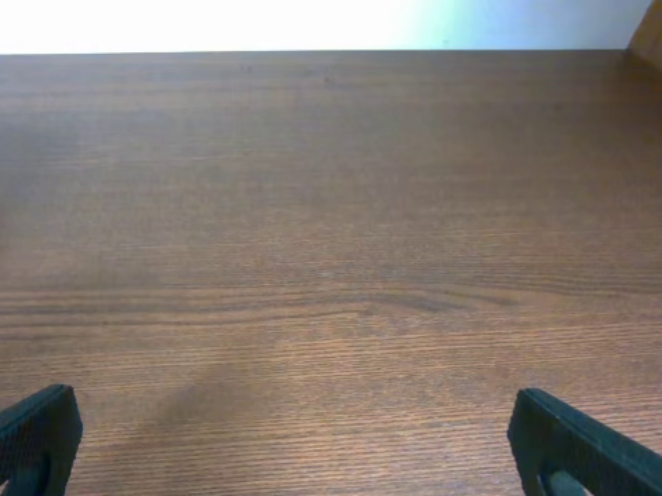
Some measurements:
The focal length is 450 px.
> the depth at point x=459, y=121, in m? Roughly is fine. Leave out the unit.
0.48
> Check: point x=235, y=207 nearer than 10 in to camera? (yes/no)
No.
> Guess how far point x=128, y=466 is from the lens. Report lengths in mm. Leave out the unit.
206
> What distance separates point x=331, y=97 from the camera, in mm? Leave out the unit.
491
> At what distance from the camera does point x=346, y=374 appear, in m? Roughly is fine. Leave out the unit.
0.25
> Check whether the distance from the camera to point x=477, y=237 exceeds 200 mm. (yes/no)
Yes.
